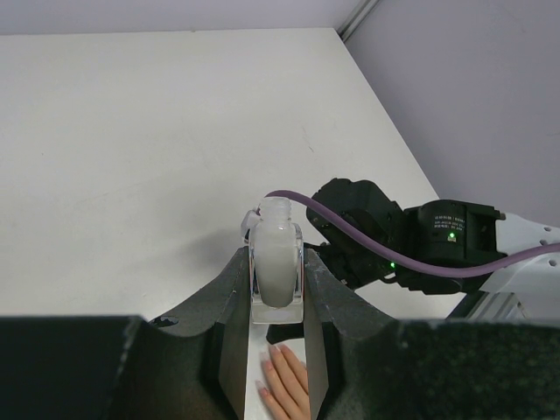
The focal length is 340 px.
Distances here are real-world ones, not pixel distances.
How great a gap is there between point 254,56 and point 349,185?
0.463 m

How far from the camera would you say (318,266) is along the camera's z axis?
12.2 centimetres

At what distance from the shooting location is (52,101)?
0.446 m

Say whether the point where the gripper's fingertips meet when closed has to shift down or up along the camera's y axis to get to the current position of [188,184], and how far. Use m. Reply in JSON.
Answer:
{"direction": "up", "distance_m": 0.063}

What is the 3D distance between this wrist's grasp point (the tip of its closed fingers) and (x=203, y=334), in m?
0.092

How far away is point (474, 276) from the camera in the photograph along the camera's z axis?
0.302 meters

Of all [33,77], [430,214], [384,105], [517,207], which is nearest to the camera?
[430,214]

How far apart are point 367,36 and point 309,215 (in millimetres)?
705

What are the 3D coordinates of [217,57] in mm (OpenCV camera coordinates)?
(-117, -287, 619)

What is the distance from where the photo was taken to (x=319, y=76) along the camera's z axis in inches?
29.32

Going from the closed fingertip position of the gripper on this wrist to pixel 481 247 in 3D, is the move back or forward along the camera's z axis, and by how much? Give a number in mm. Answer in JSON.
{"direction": "forward", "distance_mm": 150}

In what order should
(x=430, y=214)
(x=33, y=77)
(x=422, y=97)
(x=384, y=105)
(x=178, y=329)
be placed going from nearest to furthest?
(x=178, y=329), (x=430, y=214), (x=33, y=77), (x=422, y=97), (x=384, y=105)

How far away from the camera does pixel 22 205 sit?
1.278ft

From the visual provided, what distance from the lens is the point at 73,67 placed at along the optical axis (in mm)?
477

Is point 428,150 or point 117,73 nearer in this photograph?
point 117,73

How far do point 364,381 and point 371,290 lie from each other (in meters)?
0.573

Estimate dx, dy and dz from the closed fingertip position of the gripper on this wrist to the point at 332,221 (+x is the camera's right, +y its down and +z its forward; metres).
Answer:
(0.045, -0.012, 0.144)

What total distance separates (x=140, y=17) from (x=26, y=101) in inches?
8.61

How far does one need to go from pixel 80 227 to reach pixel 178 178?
143mm

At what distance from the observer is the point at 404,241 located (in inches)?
12.86

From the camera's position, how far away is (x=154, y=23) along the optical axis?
0.556m

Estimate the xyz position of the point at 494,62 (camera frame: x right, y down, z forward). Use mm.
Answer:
(425, -305, 678)

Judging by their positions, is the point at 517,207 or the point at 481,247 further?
the point at 517,207

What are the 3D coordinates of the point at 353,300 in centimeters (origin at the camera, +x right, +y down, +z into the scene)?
(1.9, 2.2, 9.1)

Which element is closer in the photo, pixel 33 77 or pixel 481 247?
pixel 481 247

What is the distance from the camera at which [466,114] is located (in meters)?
0.746

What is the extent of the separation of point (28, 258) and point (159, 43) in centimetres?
39.4
